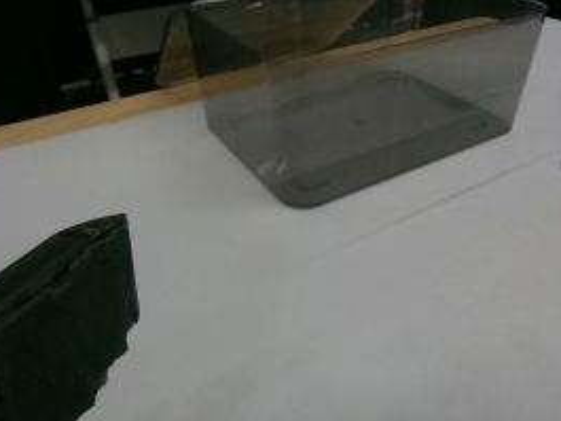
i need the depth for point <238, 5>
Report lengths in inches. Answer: 15.1 inches.
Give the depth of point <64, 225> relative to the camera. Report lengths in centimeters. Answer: 31.1 centimeters.
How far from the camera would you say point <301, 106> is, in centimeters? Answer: 26.3 centimeters.
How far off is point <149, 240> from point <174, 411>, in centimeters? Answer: 12.0 centimeters.
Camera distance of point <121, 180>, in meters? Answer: 0.350 meters.
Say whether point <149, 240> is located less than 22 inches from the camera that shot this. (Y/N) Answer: Y.
